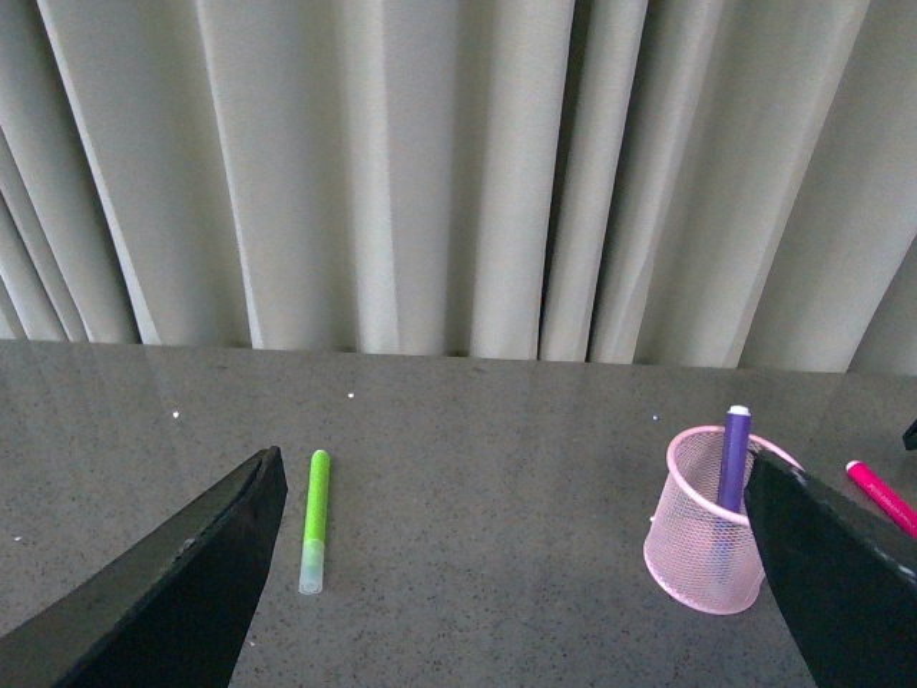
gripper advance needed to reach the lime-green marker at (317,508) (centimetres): 24.3
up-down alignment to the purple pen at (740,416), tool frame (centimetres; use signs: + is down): 16.2
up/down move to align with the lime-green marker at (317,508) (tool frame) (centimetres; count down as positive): 25.4
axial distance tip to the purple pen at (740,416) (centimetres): 23.6
